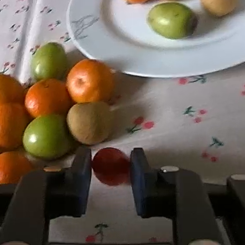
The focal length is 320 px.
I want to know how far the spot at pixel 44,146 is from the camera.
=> approximately 19.7 centimetres
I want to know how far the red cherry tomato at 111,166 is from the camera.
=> approximately 14.3 centimetres
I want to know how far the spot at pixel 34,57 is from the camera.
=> approximately 24.5 centimetres
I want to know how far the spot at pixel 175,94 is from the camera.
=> approximately 21.1 centimetres
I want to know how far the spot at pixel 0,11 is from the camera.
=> approximately 35.2 centimetres
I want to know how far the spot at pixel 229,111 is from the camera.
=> approximately 19.2 centimetres
